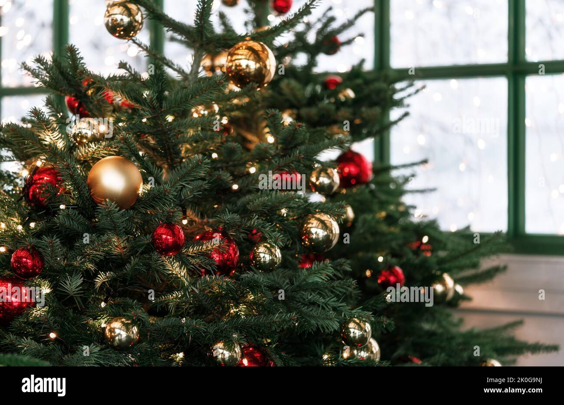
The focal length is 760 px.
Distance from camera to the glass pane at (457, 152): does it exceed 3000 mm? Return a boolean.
false

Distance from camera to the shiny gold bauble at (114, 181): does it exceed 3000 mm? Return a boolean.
false

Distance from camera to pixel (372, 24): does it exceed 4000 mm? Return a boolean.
false

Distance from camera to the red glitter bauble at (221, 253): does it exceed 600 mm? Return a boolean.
true

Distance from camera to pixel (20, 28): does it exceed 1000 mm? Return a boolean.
true

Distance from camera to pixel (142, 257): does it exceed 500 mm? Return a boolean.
true

